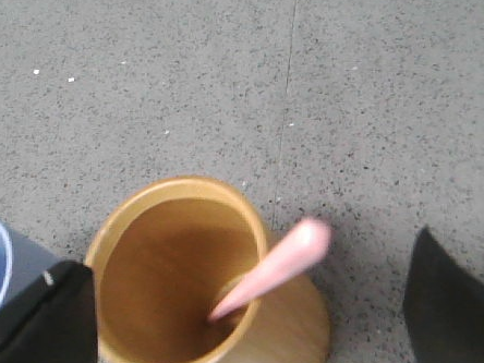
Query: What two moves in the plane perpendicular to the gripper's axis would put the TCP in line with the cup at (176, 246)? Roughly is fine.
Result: Left: 3 centimeters / down: 7 centimeters.
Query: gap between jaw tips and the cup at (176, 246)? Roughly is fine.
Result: 15 centimeters.
